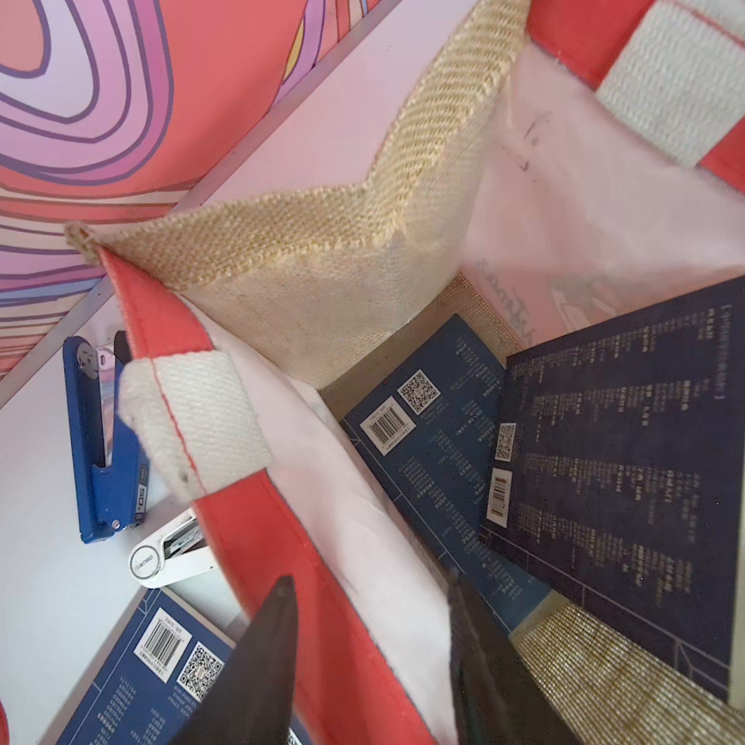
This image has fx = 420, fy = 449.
Operator: which way to nudge the arm for the book @ (637, 454), left or right
Robot: Right.
Operator: What is the current distance between the fingertips and the blue stapler? [inches]
Robot: Roughly 11.5 in.
Operator: After a 1.3 in push forward along its pointing axis, is the end effector still shy of the book @ (637, 454)? Reply YES or NO.
Robot: YES.
